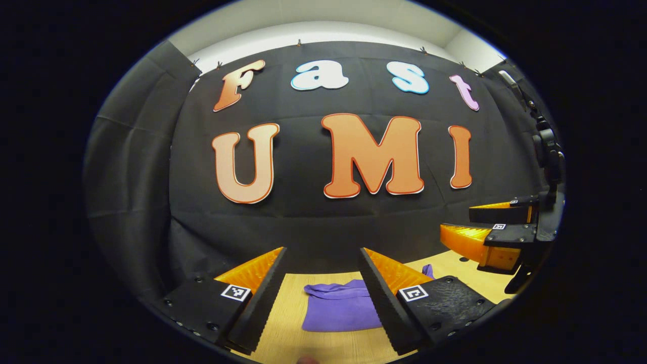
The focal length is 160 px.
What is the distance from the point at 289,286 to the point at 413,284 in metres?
0.68

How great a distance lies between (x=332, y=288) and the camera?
19.02 inches

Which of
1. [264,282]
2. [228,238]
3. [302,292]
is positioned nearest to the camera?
[264,282]

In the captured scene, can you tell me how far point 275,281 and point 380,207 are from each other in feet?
1.70

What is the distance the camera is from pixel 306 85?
556 millimetres

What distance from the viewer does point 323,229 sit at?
0.59 metres

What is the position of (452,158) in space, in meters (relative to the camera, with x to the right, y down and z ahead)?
(0.537, -0.121, 0.501)

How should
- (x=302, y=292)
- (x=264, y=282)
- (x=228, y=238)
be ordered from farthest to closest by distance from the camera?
(x=228, y=238)
(x=302, y=292)
(x=264, y=282)

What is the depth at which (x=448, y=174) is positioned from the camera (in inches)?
20.21

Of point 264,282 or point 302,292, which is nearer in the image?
point 264,282

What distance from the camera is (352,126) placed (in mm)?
524

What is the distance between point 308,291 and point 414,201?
556mm

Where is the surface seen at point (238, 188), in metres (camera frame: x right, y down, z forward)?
(-0.335, 0.016, 0.580)

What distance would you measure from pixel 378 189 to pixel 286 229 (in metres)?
0.38

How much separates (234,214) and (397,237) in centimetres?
68.6

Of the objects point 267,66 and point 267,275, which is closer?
point 267,275

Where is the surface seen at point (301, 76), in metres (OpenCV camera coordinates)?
(-0.096, -0.543, 0.560)

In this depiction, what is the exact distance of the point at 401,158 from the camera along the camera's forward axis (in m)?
0.52

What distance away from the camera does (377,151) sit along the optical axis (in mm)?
521

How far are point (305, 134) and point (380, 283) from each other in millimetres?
551

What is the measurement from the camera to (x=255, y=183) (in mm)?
567

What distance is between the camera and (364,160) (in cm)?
52.8

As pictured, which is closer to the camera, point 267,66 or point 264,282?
point 264,282
